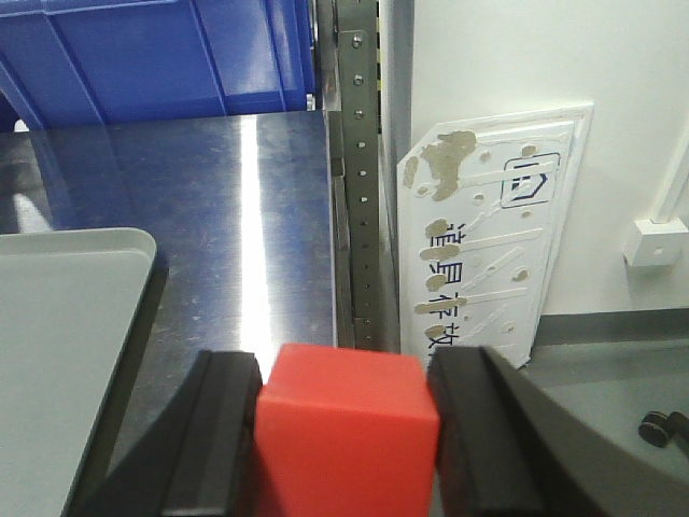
what's the real distance pixel (309, 147) to pixel (355, 474)
Tell me briefly. Roughly 44.0 cm.
Report the depth difference of pixel (114, 110) with respect to pixel (355, 474). Tell me briefly. Roughly 48.5 cm farther from the camera.
For this image, is pixel (309, 147) less than 28 cm away from the camera? True or false? False
camera to pixel (139, 464) distance pls
Tell me briefly. 7.8 cm from the camera.
please estimate depth for pixel (59, 249)
Tell me briefly. 41.1 cm from the camera.
